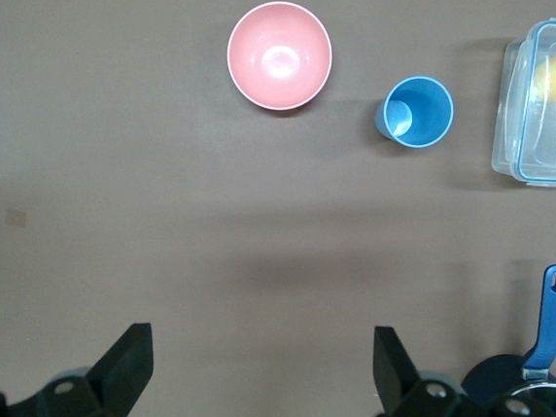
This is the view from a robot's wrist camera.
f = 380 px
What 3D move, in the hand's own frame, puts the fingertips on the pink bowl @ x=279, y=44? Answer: Left 0.2 centimeters, up 22.8 centimeters, forward 38.2 centimeters
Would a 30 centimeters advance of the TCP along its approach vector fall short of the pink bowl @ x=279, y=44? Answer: Yes
